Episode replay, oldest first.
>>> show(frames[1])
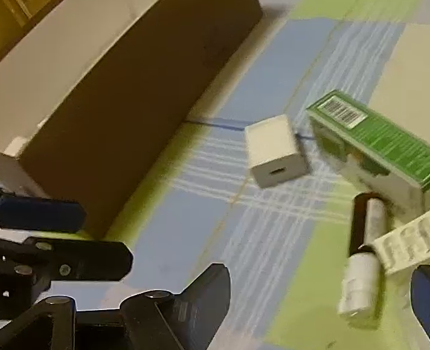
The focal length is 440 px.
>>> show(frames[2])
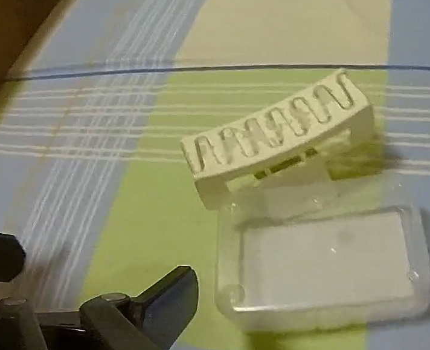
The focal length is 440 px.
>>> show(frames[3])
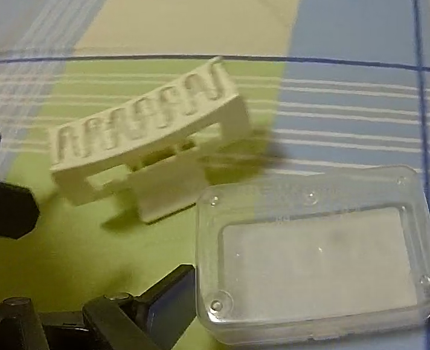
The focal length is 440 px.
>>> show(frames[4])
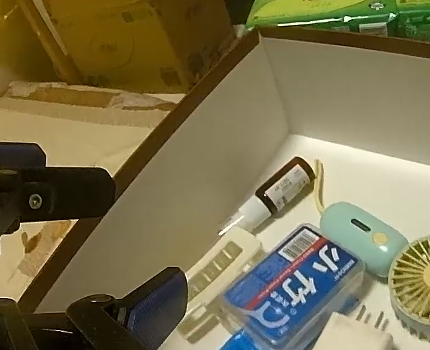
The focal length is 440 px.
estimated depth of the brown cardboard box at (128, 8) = 87.1 cm
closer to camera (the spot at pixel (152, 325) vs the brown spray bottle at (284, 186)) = The spot at pixel (152, 325)
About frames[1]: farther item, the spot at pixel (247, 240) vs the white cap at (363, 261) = The spot at pixel (247, 240)
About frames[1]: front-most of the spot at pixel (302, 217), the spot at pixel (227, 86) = The spot at pixel (302, 217)
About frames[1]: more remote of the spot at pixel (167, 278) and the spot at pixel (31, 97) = The spot at pixel (31, 97)
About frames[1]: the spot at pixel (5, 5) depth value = 139.3 cm
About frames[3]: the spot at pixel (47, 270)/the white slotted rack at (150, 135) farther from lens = The spot at pixel (47, 270)
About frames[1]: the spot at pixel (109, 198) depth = 38.9 cm
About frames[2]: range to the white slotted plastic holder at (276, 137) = 18.6 cm
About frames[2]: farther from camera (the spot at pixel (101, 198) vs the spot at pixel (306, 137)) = The spot at pixel (101, 198)
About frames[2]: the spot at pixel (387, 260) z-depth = 18.4 cm
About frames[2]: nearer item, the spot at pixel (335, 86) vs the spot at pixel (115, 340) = The spot at pixel (115, 340)
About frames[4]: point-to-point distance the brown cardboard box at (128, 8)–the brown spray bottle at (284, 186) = 68.7 cm
